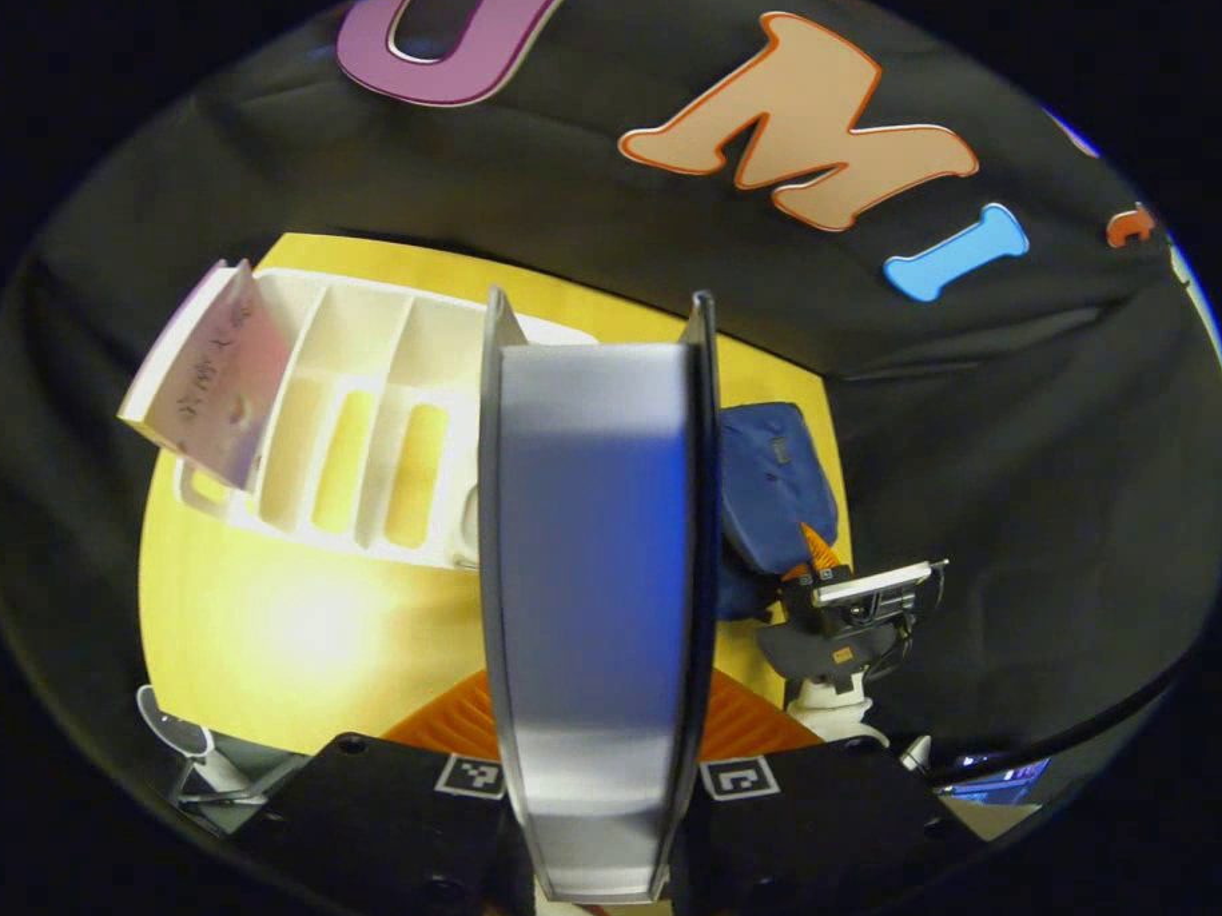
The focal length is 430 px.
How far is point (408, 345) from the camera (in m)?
0.36
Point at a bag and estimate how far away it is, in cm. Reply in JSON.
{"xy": [771, 482], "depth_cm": 55.9}
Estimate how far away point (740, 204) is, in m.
0.38
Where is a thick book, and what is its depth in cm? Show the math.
Location: (597, 562)
Edges: (482, 597), (715, 597)
Span in pixels = 715 - 482 = 233 px
Real span: about 3.7 cm
Distance = focal length * real span / span in pixels = 430 * 3.7 / 233 = 6.8 cm
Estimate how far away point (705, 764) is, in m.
0.07
